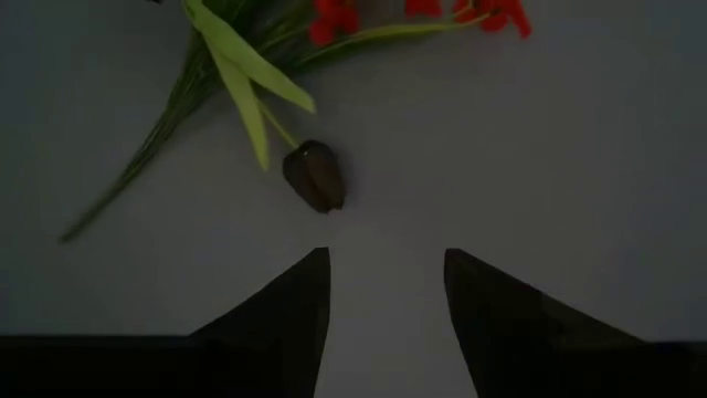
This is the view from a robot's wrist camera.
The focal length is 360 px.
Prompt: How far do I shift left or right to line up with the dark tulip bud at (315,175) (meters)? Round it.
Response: left: 0.04

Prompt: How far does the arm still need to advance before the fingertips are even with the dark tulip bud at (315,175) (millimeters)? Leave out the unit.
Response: 113

